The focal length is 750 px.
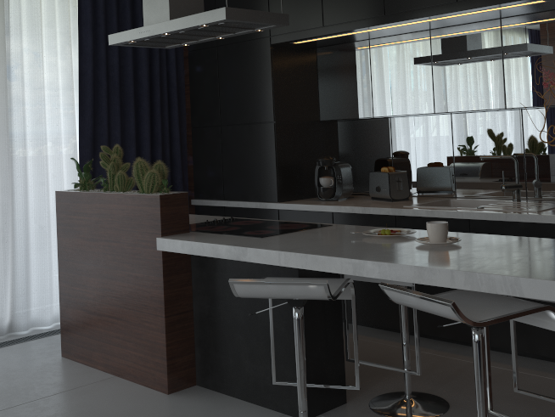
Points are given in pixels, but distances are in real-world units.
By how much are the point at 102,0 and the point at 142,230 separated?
7.41 ft

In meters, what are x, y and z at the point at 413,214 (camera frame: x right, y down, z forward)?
(0.79, 0.03, 4.43)

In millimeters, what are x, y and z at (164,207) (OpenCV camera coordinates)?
(-555, -6, 3688)

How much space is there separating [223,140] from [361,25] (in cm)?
151

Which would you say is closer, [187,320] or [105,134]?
[187,320]

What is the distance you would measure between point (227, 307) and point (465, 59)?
221 centimetres

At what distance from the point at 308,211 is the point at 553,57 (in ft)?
5.97

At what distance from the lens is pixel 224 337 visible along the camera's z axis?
369cm

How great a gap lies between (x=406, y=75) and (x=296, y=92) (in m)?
0.82

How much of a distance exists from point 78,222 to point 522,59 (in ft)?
8.97

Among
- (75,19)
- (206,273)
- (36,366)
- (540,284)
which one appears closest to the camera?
(540,284)

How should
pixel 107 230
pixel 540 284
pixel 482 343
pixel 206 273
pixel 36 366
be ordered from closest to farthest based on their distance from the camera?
pixel 540 284, pixel 482 343, pixel 206 273, pixel 107 230, pixel 36 366

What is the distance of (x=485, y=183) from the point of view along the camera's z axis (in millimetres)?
4860

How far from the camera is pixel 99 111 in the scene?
5351mm

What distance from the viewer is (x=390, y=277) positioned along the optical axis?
2688 mm

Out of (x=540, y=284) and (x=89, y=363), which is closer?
(x=540, y=284)

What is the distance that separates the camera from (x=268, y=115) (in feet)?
17.2

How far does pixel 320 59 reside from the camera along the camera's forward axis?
547 centimetres

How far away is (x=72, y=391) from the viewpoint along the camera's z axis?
3871mm

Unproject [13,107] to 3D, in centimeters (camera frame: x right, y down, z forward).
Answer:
(-178, -67, 496)

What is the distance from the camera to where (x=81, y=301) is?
427cm

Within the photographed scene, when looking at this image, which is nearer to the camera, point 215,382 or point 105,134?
point 215,382

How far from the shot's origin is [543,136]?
14.9 ft
